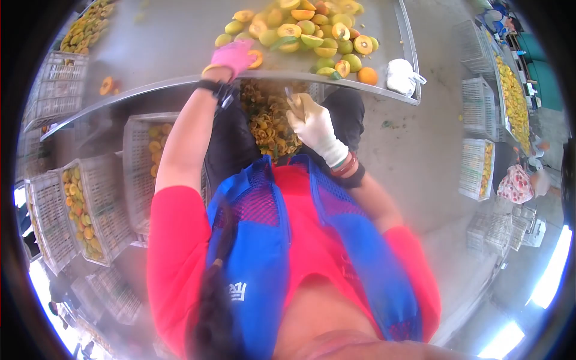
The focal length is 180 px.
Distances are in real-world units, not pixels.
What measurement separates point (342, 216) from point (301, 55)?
49.1 cm

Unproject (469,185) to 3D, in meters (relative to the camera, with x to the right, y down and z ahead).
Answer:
(1.572, 0.012, 1.099)

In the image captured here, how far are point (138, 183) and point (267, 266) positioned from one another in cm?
86.2

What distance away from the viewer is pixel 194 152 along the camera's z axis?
279 mm

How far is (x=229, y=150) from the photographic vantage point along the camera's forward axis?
0.449m

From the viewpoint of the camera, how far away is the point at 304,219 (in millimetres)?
273

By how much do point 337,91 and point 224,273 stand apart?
496mm

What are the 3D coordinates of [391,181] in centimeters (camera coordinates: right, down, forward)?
(62.7, -1.8, 109.0)

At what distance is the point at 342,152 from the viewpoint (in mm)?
355

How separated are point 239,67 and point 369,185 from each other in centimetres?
36.7

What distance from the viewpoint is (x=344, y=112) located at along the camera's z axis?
17.93 inches

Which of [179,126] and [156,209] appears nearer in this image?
[156,209]

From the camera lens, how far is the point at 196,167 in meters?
0.287

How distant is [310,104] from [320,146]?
0.085 metres

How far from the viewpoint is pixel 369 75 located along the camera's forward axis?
487mm

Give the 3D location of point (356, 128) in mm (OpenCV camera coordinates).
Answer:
(165, -153, 468)

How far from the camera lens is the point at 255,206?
0.271 metres

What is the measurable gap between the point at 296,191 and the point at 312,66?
0.390 meters

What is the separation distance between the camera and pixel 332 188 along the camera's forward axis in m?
0.345
